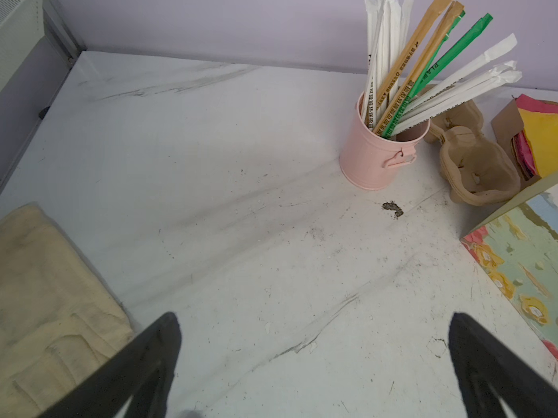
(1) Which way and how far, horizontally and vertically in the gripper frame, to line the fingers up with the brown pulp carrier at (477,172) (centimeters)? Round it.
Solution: Right: 26 cm; down: 10 cm
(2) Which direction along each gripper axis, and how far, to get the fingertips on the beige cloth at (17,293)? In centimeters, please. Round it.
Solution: Left: 32 cm; down: 15 cm; forward: 15 cm
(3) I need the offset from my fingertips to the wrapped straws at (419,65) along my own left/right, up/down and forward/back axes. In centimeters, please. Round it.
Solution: Right: 12 cm; up: 6 cm; forward: 28 cm
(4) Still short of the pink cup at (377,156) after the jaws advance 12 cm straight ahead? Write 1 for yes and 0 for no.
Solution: 1
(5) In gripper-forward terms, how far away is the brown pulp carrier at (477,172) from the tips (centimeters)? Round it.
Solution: Roughly 33 cm
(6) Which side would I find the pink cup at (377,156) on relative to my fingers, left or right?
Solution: Right
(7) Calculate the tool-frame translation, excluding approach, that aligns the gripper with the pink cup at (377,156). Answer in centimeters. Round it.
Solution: Right: 8 cm; down: 4 cm
